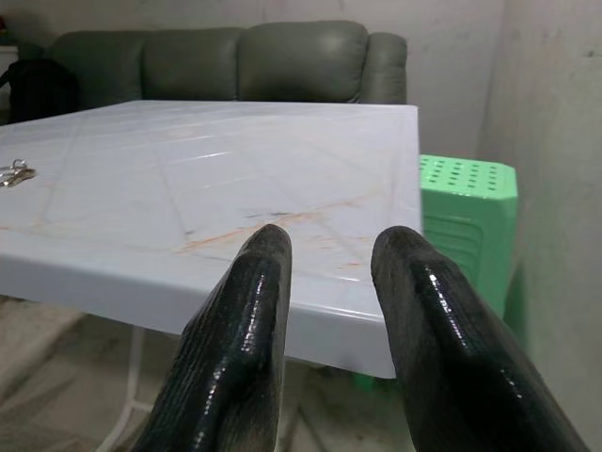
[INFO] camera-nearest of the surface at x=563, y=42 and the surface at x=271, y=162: surface at x=271, y=162
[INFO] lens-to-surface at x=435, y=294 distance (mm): 66
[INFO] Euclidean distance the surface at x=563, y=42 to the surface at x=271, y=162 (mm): 861
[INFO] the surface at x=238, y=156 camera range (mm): 480
